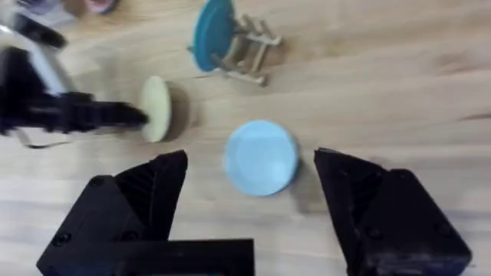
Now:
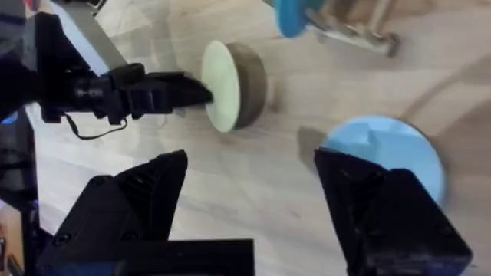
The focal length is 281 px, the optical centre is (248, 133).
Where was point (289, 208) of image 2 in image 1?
[206, 197]
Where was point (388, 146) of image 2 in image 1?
[267, 140]
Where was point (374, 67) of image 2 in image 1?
[256, 93]
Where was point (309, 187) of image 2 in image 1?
[220, 177]
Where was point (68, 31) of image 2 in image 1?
[36, 61]
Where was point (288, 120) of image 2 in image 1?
[205, 131]
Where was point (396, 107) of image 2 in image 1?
[271, 116]
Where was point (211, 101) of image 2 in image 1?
[146, 122]
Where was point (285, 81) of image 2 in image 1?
[203, 105]
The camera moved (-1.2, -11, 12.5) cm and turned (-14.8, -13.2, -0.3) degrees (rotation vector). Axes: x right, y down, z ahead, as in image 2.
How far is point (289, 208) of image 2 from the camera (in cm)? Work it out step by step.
Same point in image 1: (206, 197)
Lens distortion: small
Without the rotation = (206, 197) rotated by (14.8, 13.2, 0.3) degrees = (272, 123)
Shift in y = 123 - 208 = -85 px
Pixels from centre = 123 - 133 = -10 px
Depth = (focal length * move down - pixels from centre * move ahead) / shift = (281 * (-11) - (-10) * 12.5) / (-85) = (-3091 - (-125)) / (-85) = -2966 / (-85) = 34.9 cm
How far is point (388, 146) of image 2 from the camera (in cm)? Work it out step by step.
Same point in image 1: (267, 140)
Lens distortion: small
Without the rotation = (267, 140) rotated by (14.8, 13.2, 0.3) degrees = (336, 65)
Shift in y = 65 - 146 = -81 px
Pixels from centre = 65 - 133 = -68 px
Depth = (focal length * move down - pixels from centre * move ahead) / shift = (281 * (-11) - (-68) * 12.5) / (-81) = (-3091 - (-850)) / (-81) = -2241 / (-81) = 27.7 cm
